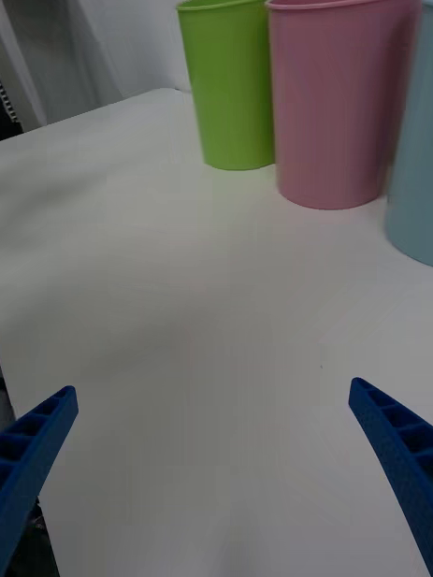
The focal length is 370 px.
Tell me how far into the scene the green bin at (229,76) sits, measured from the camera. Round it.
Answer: 20 in.
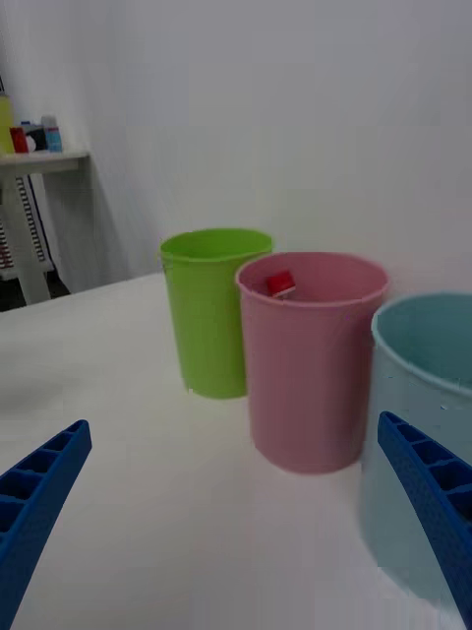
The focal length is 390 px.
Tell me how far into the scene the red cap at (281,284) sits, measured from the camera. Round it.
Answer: 19 in.
